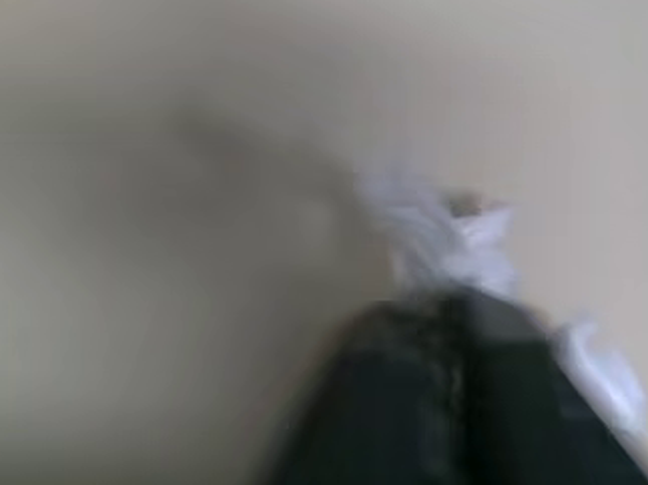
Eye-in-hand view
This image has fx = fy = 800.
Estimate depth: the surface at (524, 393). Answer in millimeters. Maybe 69 mm.
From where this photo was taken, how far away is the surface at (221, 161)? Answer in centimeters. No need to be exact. Estimated at 12 cm.
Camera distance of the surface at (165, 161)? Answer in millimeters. The surface at (165, 161) sits about 122 mm away.
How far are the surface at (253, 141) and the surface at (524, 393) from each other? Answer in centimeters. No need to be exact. 7 cm
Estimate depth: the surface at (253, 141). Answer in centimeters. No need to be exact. That's 13 cm.
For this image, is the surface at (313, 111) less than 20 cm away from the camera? Yes
